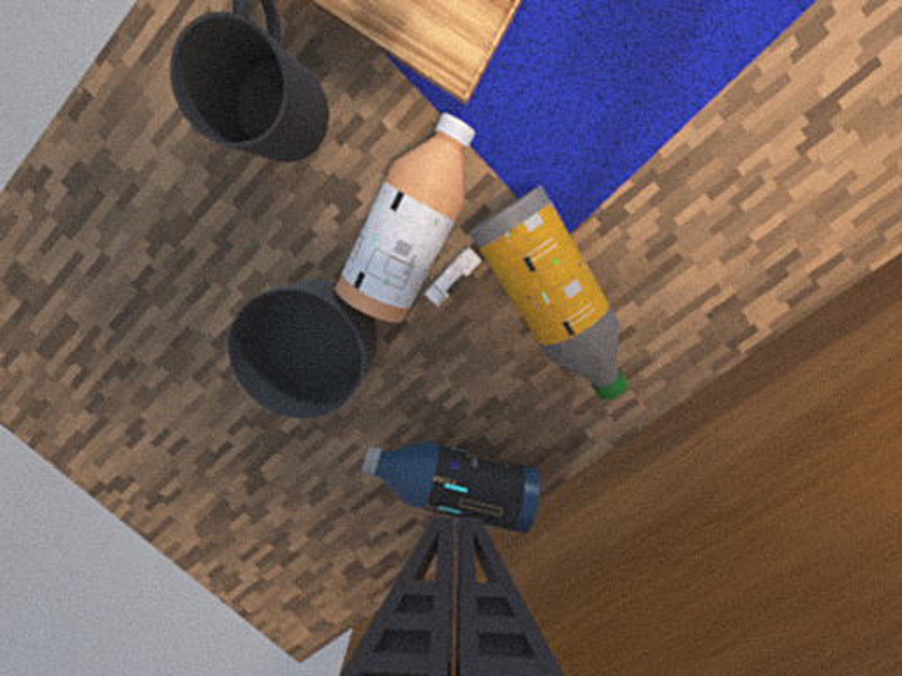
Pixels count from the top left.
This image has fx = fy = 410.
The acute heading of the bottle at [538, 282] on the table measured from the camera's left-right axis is 57°.
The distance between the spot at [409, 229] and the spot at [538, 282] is 11.1 cm.
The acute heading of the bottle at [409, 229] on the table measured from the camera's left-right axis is 61°.
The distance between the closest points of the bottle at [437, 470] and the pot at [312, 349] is 6.0 cm.
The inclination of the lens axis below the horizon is 74°.
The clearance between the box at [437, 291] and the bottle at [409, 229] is 1.0 cm.
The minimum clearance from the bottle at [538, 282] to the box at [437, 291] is 0.9 cm.
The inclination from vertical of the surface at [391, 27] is 90°.
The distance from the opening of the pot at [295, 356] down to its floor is 5.8 cm.
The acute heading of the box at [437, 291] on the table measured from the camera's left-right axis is 47°.
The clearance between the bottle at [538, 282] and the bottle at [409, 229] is 1.6 cm.
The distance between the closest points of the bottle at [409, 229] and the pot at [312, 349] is 0.6 cm.
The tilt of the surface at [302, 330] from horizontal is 0°.
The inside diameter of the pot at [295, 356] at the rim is 11.9 cm.
